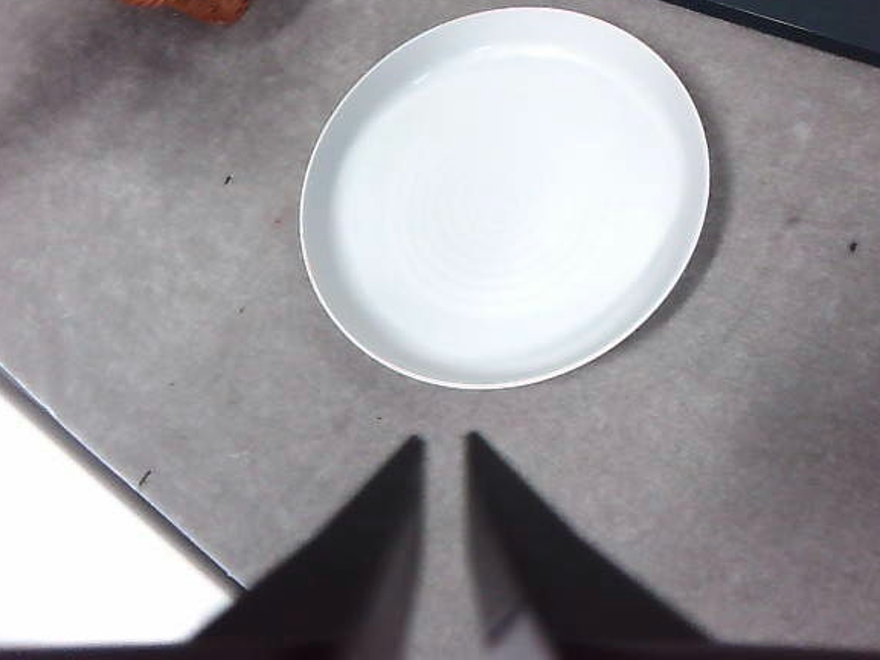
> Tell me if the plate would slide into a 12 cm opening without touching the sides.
No.
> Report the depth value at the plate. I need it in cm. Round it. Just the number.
32
